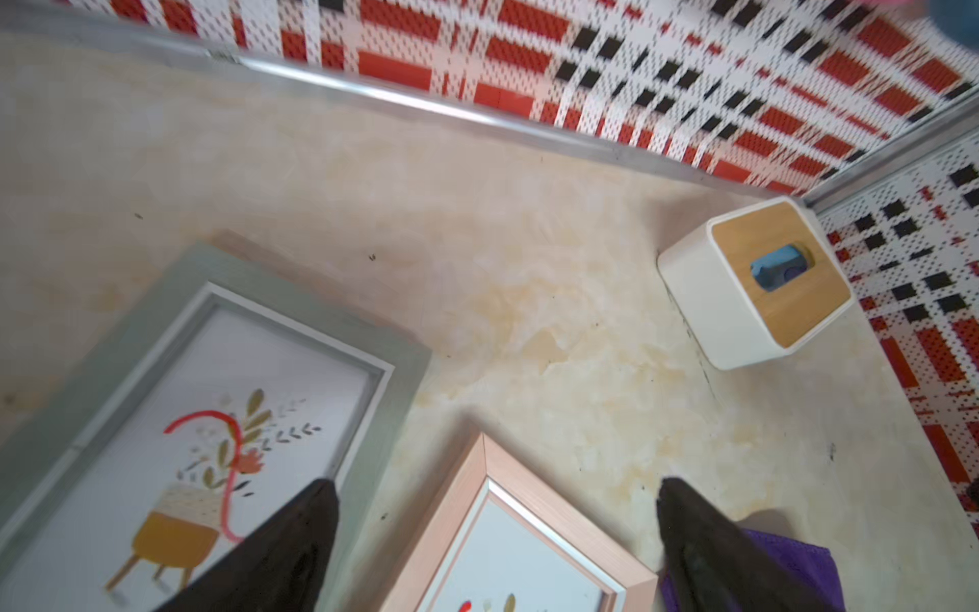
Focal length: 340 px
Per the wrist feed, pointing the jaws at the purple cloth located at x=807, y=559 needs a move down.
The off-center distance of the purple cloth from the gripper centerline is 23.2 cm to the right.
In the gripper's forward direction, the gap from the tips to the purple cloth measures 8.1 cm.
